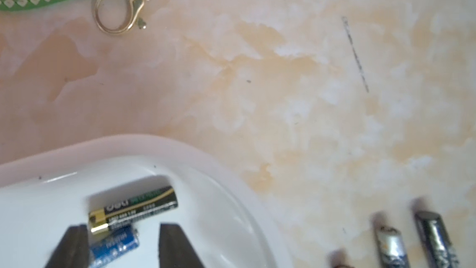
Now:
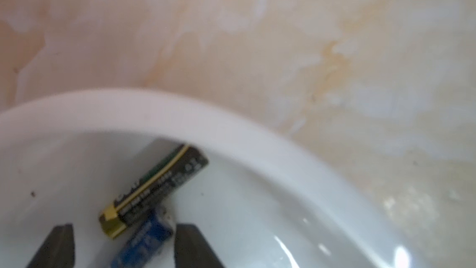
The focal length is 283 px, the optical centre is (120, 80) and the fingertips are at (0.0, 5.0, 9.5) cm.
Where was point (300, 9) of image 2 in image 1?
[258, 136]
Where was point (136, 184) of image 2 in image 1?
[126, 203]
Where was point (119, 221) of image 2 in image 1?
[105, 225]
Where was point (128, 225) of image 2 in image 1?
[110, 230]
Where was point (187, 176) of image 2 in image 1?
[162, 211]
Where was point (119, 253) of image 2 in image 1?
[92, 246]
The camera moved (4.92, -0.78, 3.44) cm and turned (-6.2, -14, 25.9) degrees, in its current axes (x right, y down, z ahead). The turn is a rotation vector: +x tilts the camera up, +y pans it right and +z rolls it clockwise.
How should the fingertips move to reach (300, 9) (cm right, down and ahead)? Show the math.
Same point in image 1: (258, 136)
Lens distortion: small
Without the rotation = (258, 136) rotated by (6.2, 14, -25.9) degrees = (361, 19)
Shift in x = 361 - 300 = 61 px
Pixels from centre = 361 - 120 = 241 px
Depth = (focal length * move right - pixels from centre * move ahead) / shift = (283 * 4.92 - 241 * 3.44) / 61 = (1392.36 - 829.04) / 61 = 563.32 / 61 = 9.2 cm
Right of the camera ≈ 5.8 cm
Down from the camera ≈ -2.1 cm
Offset = (right, down, depth) - fingertips = (5.8, -2.1, 9.2) - (0.0, 5.0, 9.5) = (5.8, -7.1, -0.3) cm
Would closing now pinch that exact spot? no
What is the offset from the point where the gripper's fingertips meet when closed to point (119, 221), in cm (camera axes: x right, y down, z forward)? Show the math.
Same point in image 1: (105, 225)
Lens distortion: small
Without the rotation = (105, 225) rotated by (6.2, 14, -25.9) degrees = (230, 171)
Shift in x = 230 - 119 = 111 px
Pixels from centre = 230 - 120 = 110 px
Depth = (focal length * move right - pixels from centre * move ahead) / shift = (283 * 4.92 - 110 * 3.44) / 111 = (1392.36 - 378.4) / 111 = 1013.96 / 111 = 9.1 cm
Right of the camera ≈ 0.0 cm
Down from the camera ≈ 4.2 cm
Offset = (right, down, depth) - fingertips = (0.0, 4.2, 9.1) - (0.0, 5.0, 9.5) = (0.0, -0.8, -0.4) cm
Would closing now pinch that exact spot? yes
